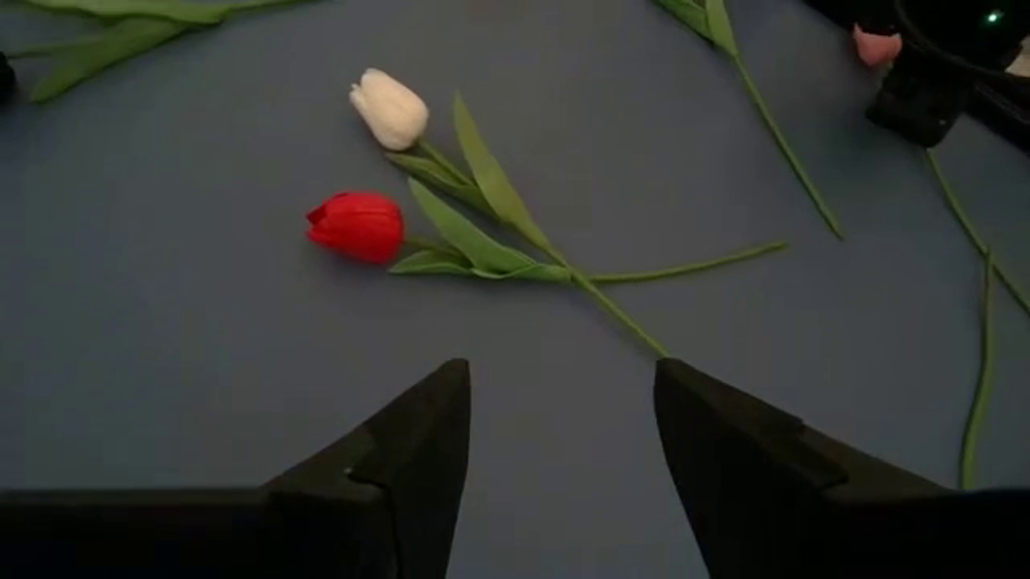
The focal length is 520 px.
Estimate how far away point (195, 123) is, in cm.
28.1
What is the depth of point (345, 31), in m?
0.338
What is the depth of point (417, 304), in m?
0.276
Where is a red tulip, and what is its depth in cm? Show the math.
Location: (358, 225)
Endpoints: (309, 228), (404, 228)
Size in the image = 404 - 309 = 95 px
Physical size ~ 4.5 cm
Distance = focal length * physical size / size in the image = 520 * 4.5 / 95 = 24.6 cm
